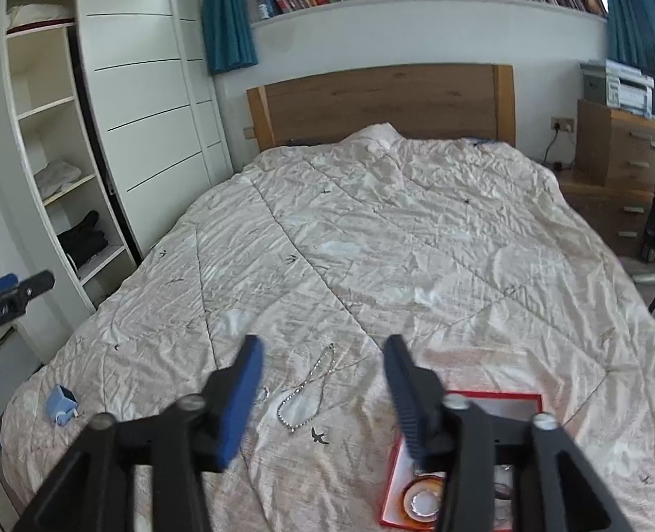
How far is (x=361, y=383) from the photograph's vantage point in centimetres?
48.4

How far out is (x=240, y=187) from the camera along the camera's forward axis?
133.9 centimetres

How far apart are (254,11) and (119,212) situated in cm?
142.6

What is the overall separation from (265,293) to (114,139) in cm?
105.6

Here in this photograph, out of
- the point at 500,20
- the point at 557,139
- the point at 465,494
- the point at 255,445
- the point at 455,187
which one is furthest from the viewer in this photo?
the point at 557,139

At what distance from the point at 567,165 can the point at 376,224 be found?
1501 mm

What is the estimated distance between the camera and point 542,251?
69.4 cm

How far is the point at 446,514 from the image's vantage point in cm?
4.5

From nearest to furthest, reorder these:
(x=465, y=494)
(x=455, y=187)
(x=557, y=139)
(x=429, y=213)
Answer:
(x=465, y=494) < (x=429, y=213) < (x=455, y=187) < (x=557, y=139)

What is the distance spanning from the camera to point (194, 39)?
4.836 ft

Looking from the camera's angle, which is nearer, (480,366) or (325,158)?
(480,366)

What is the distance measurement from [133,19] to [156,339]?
1.534 meters

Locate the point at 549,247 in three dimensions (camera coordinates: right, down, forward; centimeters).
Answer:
(59.8, -4.5, 69.9)

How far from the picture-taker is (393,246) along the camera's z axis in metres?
0.817

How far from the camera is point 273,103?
1728 millimetres

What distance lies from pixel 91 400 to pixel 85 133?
3.678 feet

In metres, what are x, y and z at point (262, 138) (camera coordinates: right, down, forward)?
(-0.414, -0.808, 1.862)

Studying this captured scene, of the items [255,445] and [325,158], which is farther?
[325,158]

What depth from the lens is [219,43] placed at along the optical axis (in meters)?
1.506

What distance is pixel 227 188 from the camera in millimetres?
1353

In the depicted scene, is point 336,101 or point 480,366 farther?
point 336,101

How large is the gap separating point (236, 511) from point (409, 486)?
0.240 m

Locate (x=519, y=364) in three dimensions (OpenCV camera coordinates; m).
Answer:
(0.322, 0.167, 0.443)
